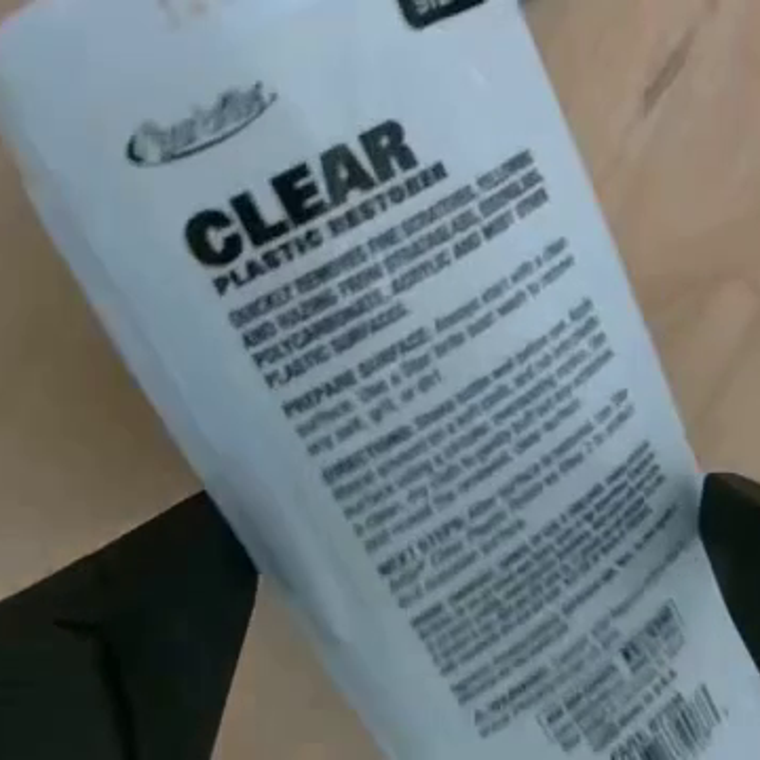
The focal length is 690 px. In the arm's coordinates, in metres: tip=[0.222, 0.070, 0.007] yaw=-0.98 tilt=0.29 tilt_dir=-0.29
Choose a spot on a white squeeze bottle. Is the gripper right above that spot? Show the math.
White squeeze bottle: pixel (406, 402)
Going straight down, the gripper lands at: (492, 502)
Offset right in the picture: about -0.018 m
Offset up in the picture: about 0.022 m
Picture right, in the arm's axes = (cos(yaw), sin(yaw)) = (cos(-0.98), sin(-0.98)) = (0.557, -0.830)
Picture up, in the arm's axes = (-sin(yaw), cos(yaw)) = (0.830, 0.557)
Move = offset right * picture right + offset up * picture up = -0.018 * (0.557, -0.830) + 0.022 * (0.830, 0.557) = (0.008, 0.027) m
New position = tip + move = (0.222, 0.070) + (0.008, 0.027) = (0.230, 0.097) m
Distance to move = sqrt(0.008^2 + 0.027^2) = 0.028 m
Lined up (within 0.02 m)? 0.028 >= 0.02, so no
